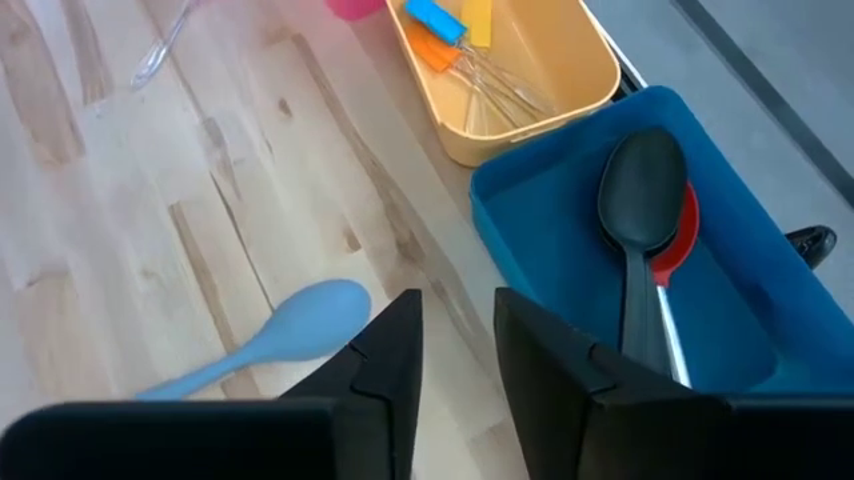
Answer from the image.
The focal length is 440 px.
**Quick one: is the black spoon near (641, 200) right or left of the gripper in the frame?**
right

**Without touching the camera, which way should the blue bin near (561, 254) be moved sideways so that it's centred horizontally in the frame?**
left

